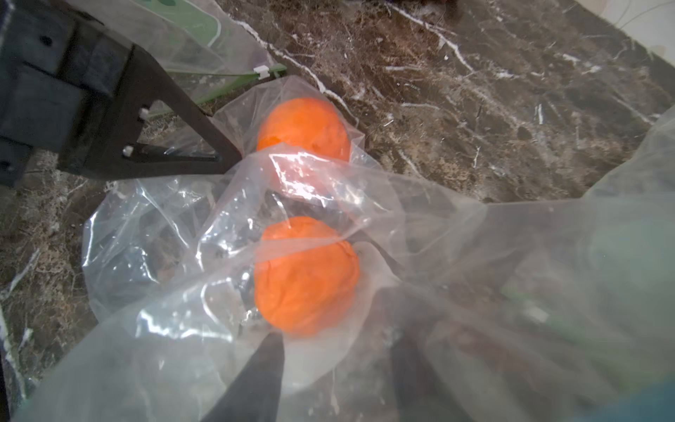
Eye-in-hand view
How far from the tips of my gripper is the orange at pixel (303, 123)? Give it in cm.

13.1 cm

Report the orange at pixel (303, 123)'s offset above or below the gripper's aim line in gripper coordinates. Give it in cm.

6.4 cm up

